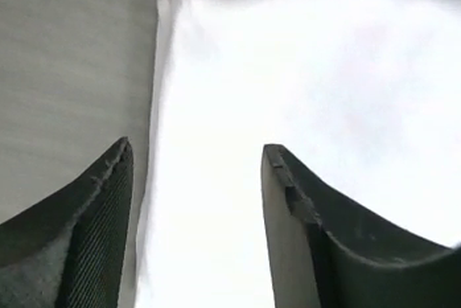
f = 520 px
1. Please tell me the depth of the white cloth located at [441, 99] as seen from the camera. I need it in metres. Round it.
0.29
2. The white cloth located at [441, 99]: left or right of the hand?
right
